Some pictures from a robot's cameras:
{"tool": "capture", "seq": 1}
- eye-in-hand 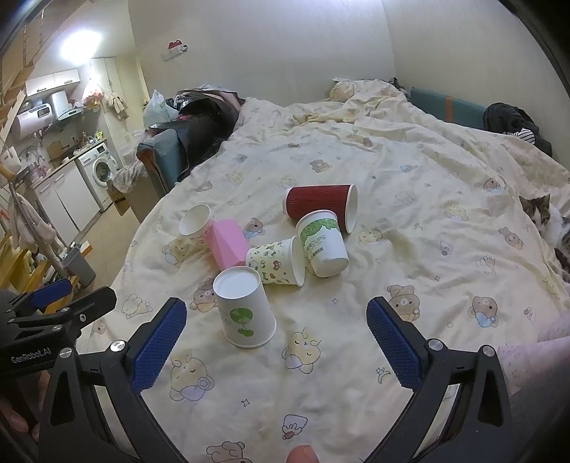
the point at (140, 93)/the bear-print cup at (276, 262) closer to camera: The bear-print cup at (276, 262).
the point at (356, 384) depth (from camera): 18.1 centimeters.
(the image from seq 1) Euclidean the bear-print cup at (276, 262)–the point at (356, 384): 18.0 centimeters.
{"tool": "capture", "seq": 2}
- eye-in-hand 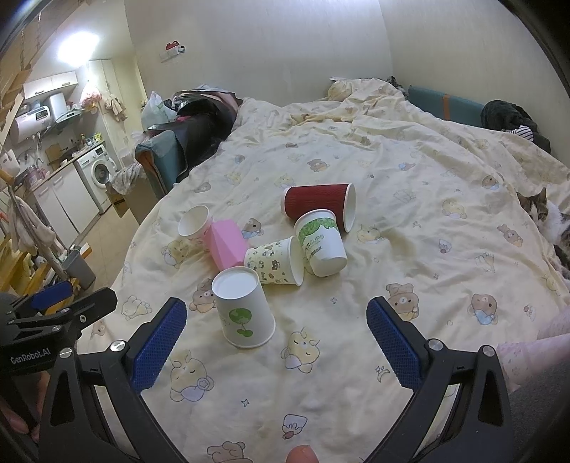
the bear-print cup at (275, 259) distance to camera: 28.3 centimeters.
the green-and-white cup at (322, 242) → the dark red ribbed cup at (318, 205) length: 8.7 centimeters.
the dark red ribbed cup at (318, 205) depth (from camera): 36.0 centimeters.
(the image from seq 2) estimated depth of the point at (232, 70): 130.5 centimeters.
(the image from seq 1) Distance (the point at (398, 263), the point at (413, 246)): 4.5 centimeters.
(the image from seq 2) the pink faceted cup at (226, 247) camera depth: 33.0 centimeters.
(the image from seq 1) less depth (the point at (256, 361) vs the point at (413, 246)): The point at (256, 361).
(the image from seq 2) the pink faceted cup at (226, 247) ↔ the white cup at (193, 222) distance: 9.8 centimeters.
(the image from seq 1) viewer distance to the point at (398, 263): 30.2 centimeters.
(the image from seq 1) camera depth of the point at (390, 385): 16.8 centimeters.
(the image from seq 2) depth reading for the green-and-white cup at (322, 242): 29.9 centimeters.
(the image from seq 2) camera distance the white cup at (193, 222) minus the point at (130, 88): -192.5 centimeters.
